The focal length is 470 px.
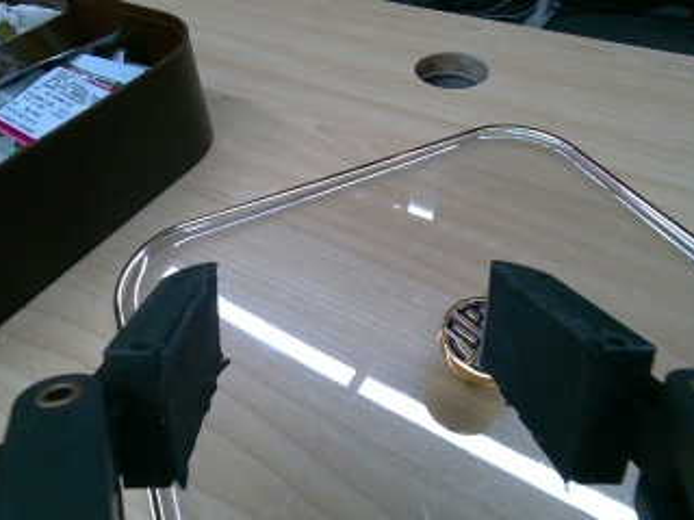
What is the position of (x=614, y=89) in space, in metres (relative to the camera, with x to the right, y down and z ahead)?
(0.171, -0.109, 0.314)

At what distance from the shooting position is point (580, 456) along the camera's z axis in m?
0.075

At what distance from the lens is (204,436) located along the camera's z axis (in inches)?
6.72

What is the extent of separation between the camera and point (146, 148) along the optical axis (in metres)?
0.232

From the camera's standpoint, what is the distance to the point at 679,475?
0.202 feet

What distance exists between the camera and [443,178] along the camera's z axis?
261 mm

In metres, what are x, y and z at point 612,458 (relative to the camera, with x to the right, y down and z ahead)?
(0.040, 0.030, 0.075)

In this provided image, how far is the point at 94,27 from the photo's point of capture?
0.290 m

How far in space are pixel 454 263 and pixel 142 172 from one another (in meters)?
0.163

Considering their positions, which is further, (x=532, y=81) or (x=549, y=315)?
(x=532, y=81)

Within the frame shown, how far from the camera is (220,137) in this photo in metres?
0.288

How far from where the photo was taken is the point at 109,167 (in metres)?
0.217

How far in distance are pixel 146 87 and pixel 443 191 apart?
15.8cm

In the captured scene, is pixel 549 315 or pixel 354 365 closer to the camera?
pixel 549 315

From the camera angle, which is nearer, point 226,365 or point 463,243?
point 226,365

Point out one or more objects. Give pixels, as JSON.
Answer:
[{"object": "brass knob", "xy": [471, 336]}]

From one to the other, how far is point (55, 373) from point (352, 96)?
238 millimetres

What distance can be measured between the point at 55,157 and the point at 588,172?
26.3 cm
